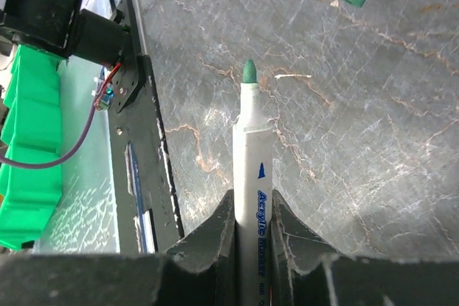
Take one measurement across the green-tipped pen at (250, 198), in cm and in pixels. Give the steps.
Actual span ≈ 1.2 cm
Endpoints: (234, 198), (271, 198)
Span in pixels = 271 - 234 = 37 px
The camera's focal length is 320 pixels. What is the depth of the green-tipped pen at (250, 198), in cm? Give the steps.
Distance from the camera = focal length · actual span / span in pixels = 320 · 1.2 / 37 = 10.4 cm
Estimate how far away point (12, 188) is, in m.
0.508
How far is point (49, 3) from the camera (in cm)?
35.6
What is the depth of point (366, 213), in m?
0.169
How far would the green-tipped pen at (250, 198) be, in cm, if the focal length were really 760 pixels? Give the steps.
Distance from the camera = focal length · actual span / span in pixels = 760 · 1.2 / 37 = 24.6 cm
